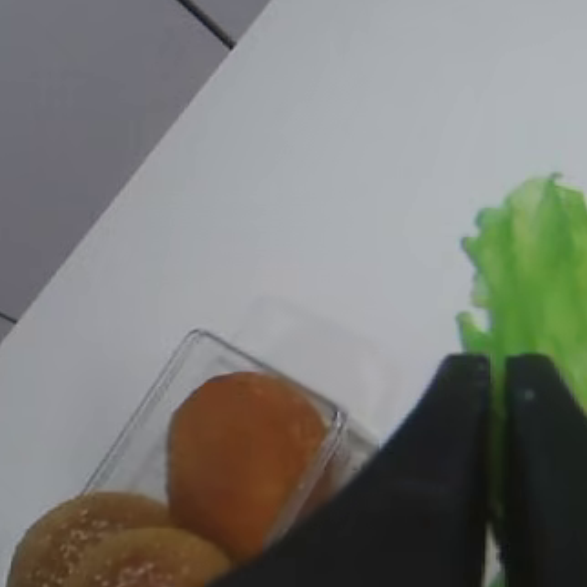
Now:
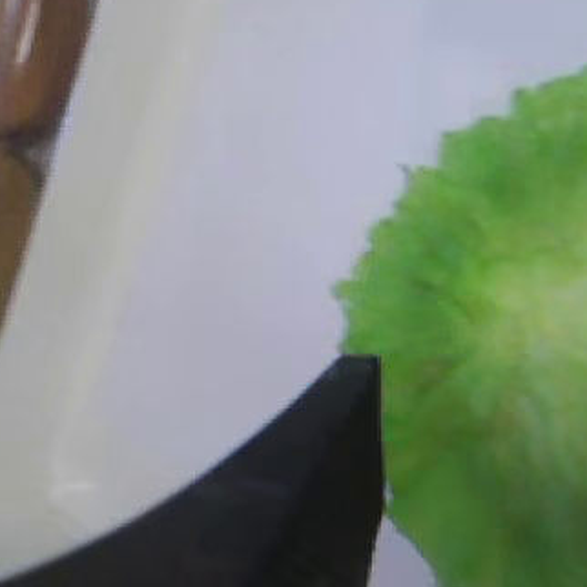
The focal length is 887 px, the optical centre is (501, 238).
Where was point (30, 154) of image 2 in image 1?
out of view
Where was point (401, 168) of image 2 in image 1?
out of view
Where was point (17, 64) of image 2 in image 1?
hidden
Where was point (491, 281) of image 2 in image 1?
out of view
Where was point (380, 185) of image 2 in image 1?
out of view
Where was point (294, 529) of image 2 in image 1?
on the gripper
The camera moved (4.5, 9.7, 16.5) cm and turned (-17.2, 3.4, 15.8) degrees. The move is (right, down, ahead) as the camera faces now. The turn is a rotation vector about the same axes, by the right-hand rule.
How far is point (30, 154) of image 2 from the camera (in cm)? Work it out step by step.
In image 1: out of view, so can't triangulate
Depth ≈ 29.6 cm
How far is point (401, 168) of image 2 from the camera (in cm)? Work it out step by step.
In image 1: out of view, so can't triangulate
Depth ≈ 23.7 cm
